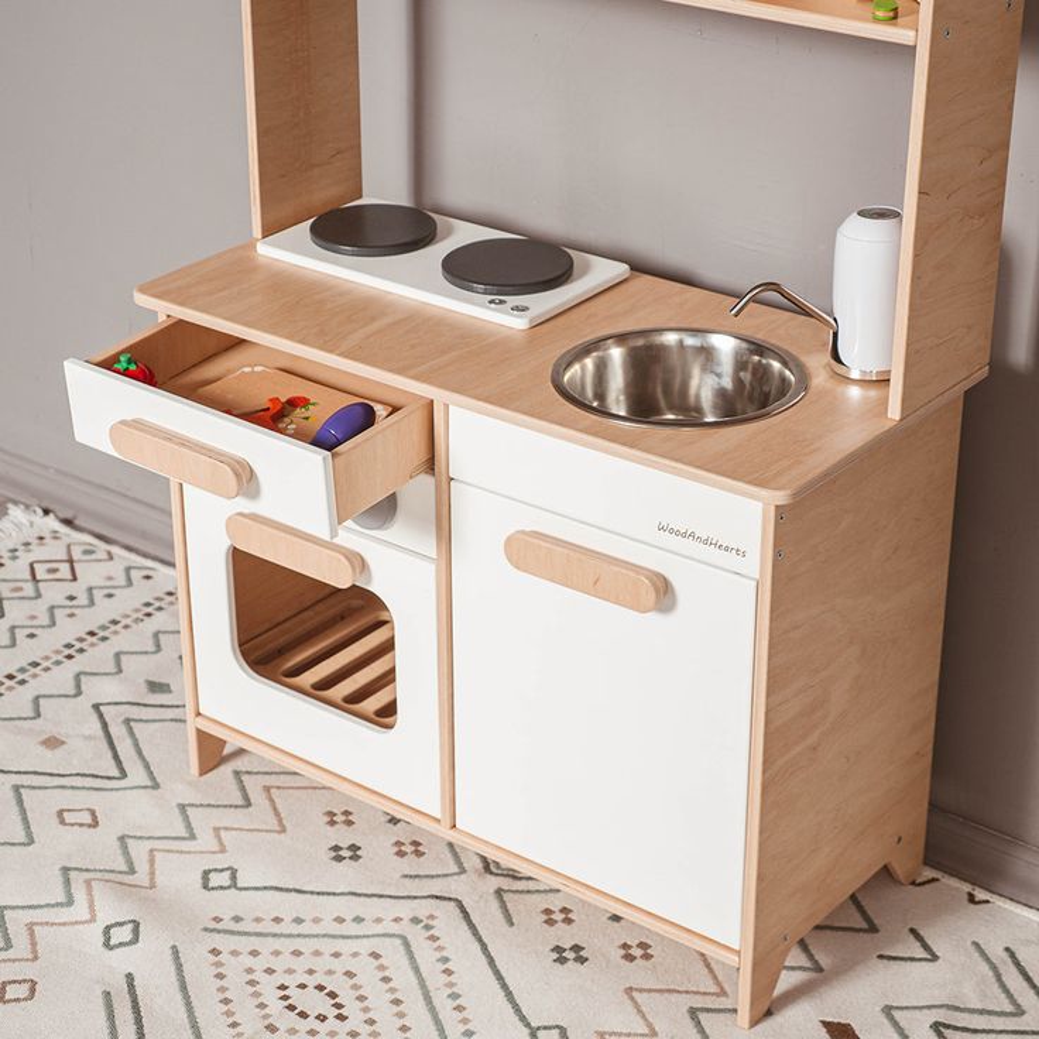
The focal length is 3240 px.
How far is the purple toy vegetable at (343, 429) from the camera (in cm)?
325.3
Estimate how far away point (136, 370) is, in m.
3.389
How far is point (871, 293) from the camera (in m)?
3.176
